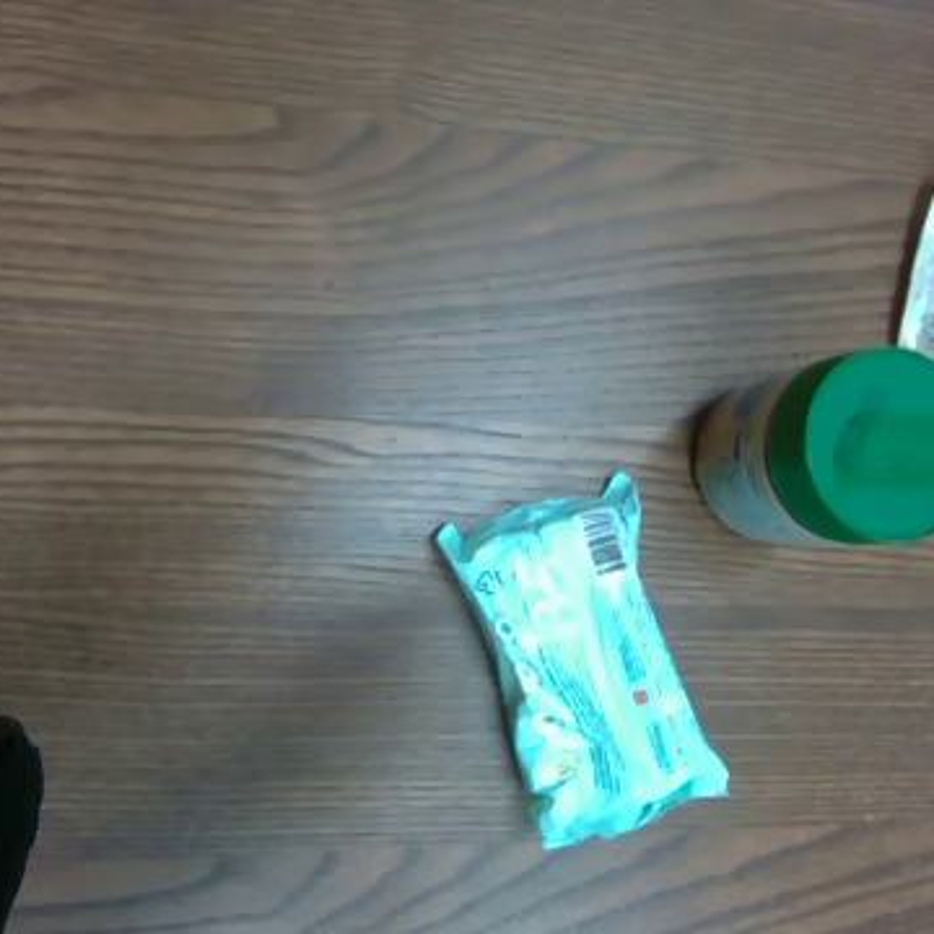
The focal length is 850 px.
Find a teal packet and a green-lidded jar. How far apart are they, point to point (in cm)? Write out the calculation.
Teal packet: at (616, 756), depth ≈ 30.9 cm
Green-lidded jar: at (839, 450), depth ≈ 27.3 cm
Difference across the image ≈ 13.0 cm
Depth difference = 30.9 - 27.3 = 3.6 cm
Straight-line distance = √(difference across the image² + depth difference²) = √(13.0² + 3.6²) = 13.5 cm
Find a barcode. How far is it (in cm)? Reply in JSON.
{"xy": [598, 520], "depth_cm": 32.1}
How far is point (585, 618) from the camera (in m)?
0.313
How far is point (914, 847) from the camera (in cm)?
36.0
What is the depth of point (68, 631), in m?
0.302
